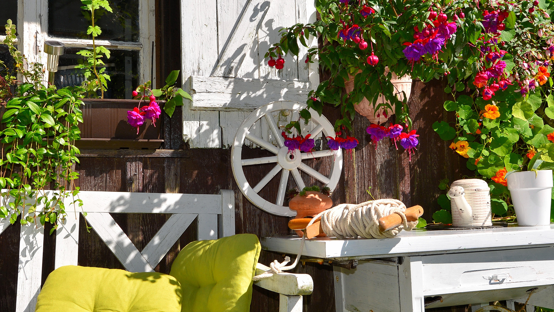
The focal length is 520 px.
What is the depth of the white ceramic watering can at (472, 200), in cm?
186.3
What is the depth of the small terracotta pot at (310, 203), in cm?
183.7
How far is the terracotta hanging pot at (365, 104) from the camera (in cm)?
211.5
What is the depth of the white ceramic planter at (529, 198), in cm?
178.3
